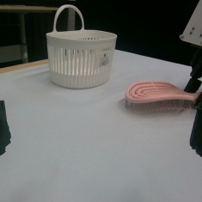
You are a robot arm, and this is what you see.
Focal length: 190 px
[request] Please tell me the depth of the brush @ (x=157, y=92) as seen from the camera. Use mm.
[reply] ~342 mm
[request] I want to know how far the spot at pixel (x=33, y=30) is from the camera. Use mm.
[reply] ~2038 mm
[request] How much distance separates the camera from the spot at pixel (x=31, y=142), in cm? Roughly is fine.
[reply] ~23 cm
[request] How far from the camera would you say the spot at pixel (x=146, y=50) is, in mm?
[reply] ~1379 mm
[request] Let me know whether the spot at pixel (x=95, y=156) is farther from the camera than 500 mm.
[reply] no
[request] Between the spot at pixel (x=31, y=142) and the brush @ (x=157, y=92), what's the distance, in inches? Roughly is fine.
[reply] ~9 in
